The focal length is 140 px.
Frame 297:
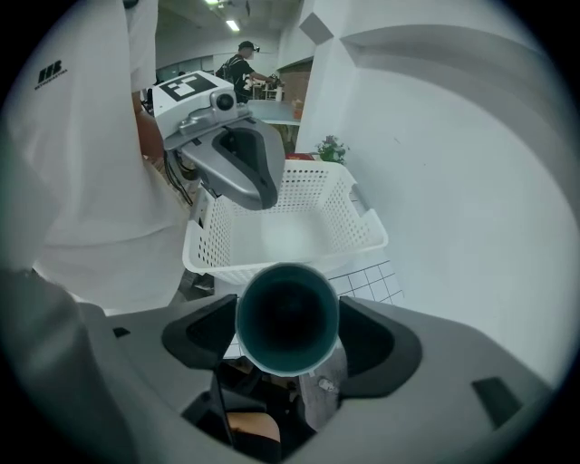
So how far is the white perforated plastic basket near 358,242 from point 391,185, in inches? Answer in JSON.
{"answer_in": 18.2}
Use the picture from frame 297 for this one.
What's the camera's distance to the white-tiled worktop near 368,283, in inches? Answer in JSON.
{"answer_in": 16.8}
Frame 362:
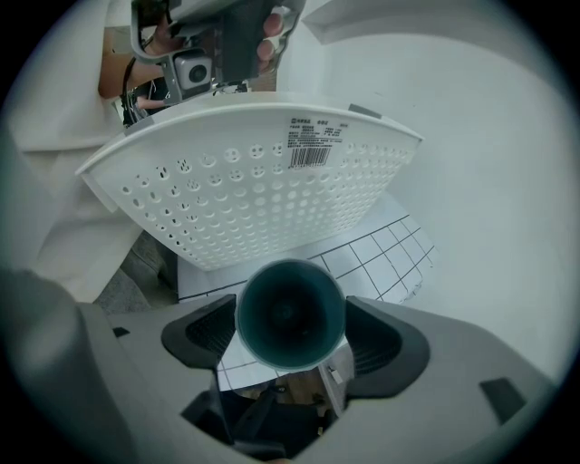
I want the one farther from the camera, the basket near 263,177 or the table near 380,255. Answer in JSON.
{"answer": "table"}
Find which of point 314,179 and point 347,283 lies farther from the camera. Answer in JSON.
{"answer": "point 347,283"}
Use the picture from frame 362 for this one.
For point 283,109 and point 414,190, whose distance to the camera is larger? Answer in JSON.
{"answer": "point 414,190"}
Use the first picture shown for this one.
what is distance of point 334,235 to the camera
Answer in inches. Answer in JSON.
{"answer_in": 17.1}
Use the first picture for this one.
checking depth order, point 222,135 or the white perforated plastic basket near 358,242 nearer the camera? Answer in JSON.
{"answer": "point 222,135"}
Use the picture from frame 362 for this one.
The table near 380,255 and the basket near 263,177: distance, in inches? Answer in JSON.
{"answer_in": 11.7}
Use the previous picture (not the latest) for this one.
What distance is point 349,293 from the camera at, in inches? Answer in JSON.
{"answer_in": 15.8}
